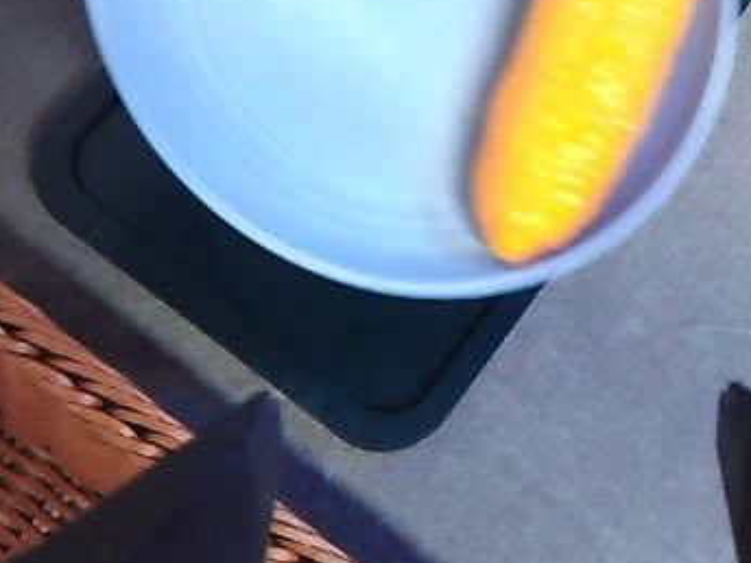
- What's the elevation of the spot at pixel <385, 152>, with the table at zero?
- Measured up from the table, the spot at pixel <385, 152> is at 0.015 m.
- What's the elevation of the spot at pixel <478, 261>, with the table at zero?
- Measured up from the table, the spot at pixel <478, 261> is at 0.017 m.
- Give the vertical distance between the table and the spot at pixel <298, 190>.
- Measured up from the table, the spot at pixel <298, 190> is at 0.018 m.
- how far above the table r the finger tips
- The fingertips are 0.226 m off the table.
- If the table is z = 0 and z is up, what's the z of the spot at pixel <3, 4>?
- The spot at pixel <3, 4> is 0.000 m above the table.
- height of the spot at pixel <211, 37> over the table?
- Measured up from the table, the spot at pixel <211, 37> is at 0.020 m.
